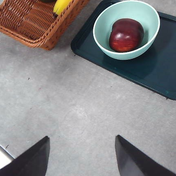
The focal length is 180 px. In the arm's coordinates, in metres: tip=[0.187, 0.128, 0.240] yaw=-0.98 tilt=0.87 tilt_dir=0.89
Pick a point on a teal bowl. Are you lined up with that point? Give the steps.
Teal bowl: pixel (143, 16)
Going straight down, the gripper lands at: (122, 169)
Offset right in the image: about 0.069 m
Offset up in the image: about 0.270 m
Image right, in the arm's axes = (cos(yaw), sin(yaw)) = (cos(-0.98), sin(-0.98)) = (0.557, -0.830)
Image up, in the arm's axes = (-sin(yaw), cos(yaw)) = (0.830, 0.557)
Move = offset right * image right + offset up * image up = 0.069 * (0.557, -0.830) + 0.270 * (0.830, 0.557) = (0.263, 0.093) m
New position = tip + move = (0.187, 0.128) + (0.263, 0.093) = (0.450, 0.221) m
Length of the move = sqrt(0.263^2 + 0.093^2) = 0.279 m
Lined up (within 0.02 m)? 0.279 >= 0.02, so no
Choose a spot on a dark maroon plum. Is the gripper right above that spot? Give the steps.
Dark maroon plum: pixel (125, 34)
Going straight down, the gripper lands at: (122, 169)
Offset right in the image: about 0.033 m
Offset up in the image: about 0.223 m
Image right, in the arm's axes = (cos(yaw), sin(yaw)) = (cos(-0.98), sin(-0.98)) = (0.557, -0.830)
Image up, in the arm's axes = (-sin(yaw), cos(yaw)) = (0.830, 0.557)
Move = offset right * image right + offset up * image up = 0.033 * (0.557, -0.830) + 0.223 * (0.830, 0.557) = (0.203, 0.097) m
New position = tip + move = (0.187, 0.128) + (0.203, 0.097) = (0.390, 0.225) m
Length of the move = sqrt(0.203^2 + 0.097^2) = 0.225 m
Lined up (within 0.02 m)? 0.225 >= 0.02, so no
